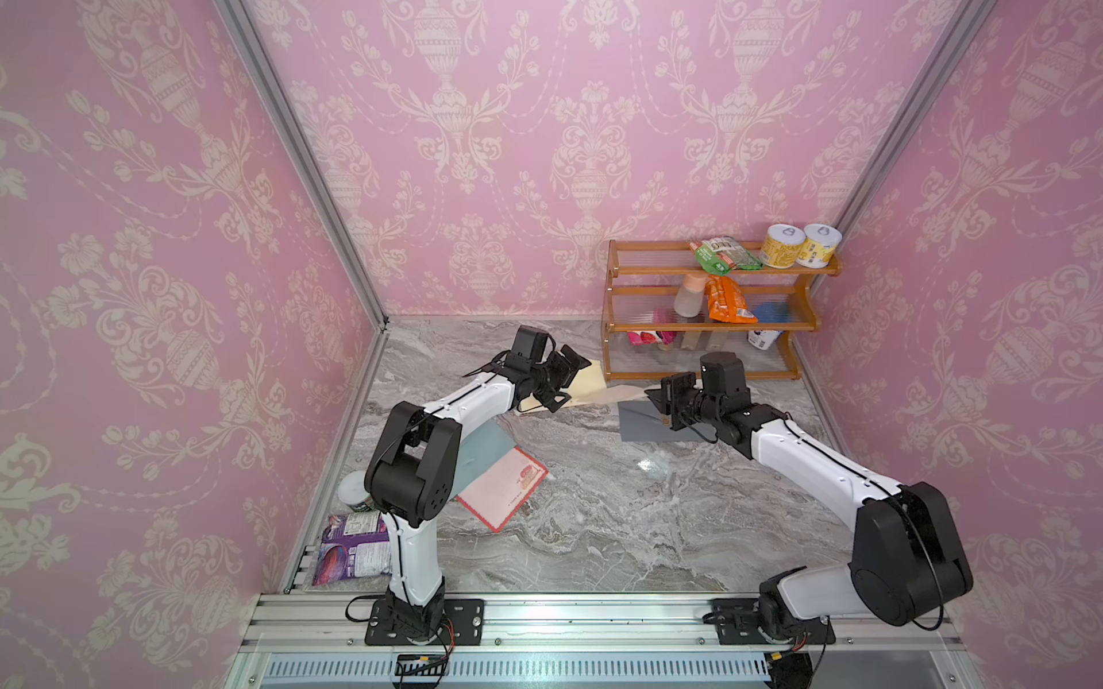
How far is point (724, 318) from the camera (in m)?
0.99
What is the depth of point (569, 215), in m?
1.01
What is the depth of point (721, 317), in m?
0.98
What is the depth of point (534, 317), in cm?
125.3
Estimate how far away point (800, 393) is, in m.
1.07
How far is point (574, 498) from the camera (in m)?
0.90
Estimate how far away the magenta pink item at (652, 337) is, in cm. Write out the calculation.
True size ≈ 11.7 cm
Edges: (628, 337), (675, 337)
Apparent size = 675 − 628 = 47 px
Focal length ≈ 430 px
Depth = focal length × true size ÷ apparent size = 430 × 11.7 ÷ 47 = 107.0 cm
